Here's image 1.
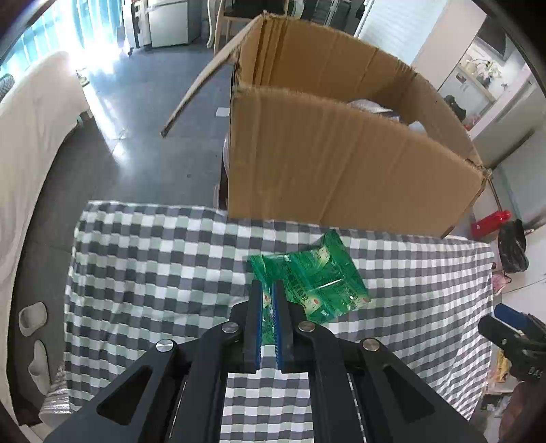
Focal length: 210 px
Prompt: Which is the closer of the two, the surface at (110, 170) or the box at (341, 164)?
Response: the box at (341, 164)

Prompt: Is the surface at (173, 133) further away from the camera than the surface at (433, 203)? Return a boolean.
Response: true

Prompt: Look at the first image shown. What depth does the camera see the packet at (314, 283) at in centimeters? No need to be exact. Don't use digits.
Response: fifteen centimetres

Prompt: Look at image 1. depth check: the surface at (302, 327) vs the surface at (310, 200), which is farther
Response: the surface at (310, 200)

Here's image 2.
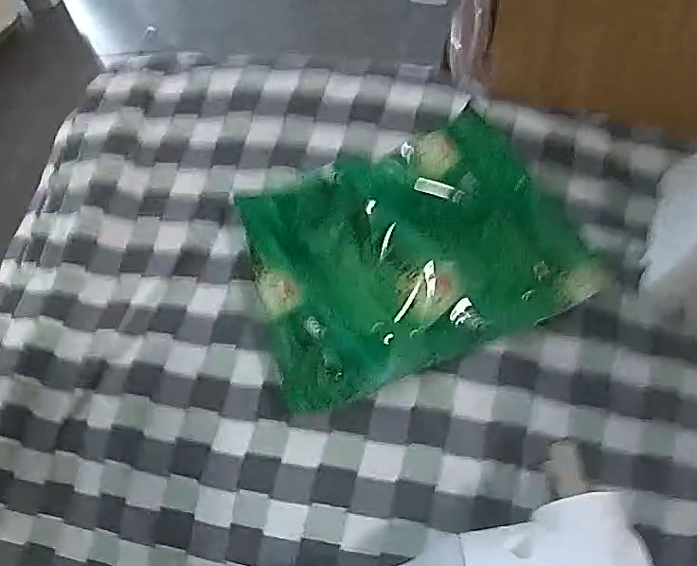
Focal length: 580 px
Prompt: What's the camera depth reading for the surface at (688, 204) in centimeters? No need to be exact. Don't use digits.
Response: fourteen centimetres

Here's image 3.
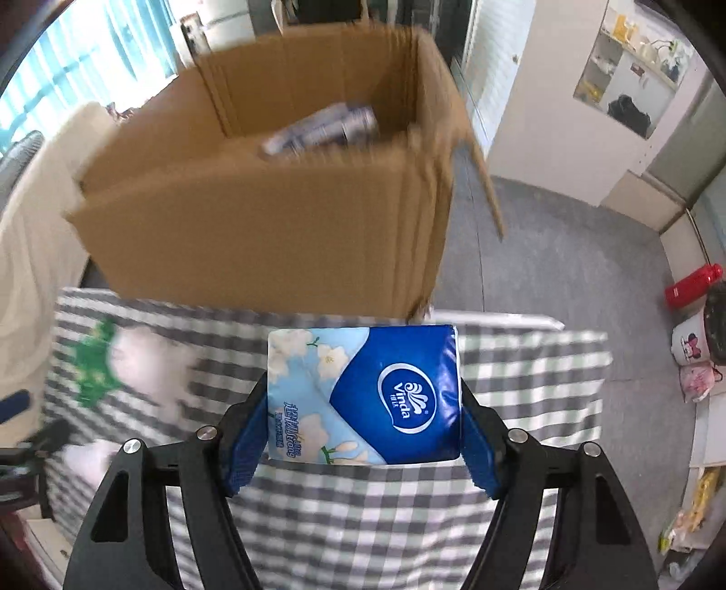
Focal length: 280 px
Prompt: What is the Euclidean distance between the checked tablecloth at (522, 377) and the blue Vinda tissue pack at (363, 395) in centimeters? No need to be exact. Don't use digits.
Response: sixteen centimetres

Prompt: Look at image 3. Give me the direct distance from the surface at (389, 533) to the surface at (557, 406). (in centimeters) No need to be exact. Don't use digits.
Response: seventeen centimetres

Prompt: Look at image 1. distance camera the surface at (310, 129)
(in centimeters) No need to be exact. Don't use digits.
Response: eleven centimetres

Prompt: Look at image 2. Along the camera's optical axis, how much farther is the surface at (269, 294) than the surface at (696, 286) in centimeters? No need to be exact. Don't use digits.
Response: four centimetres

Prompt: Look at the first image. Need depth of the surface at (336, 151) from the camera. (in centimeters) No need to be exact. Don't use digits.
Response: twelve centimetres

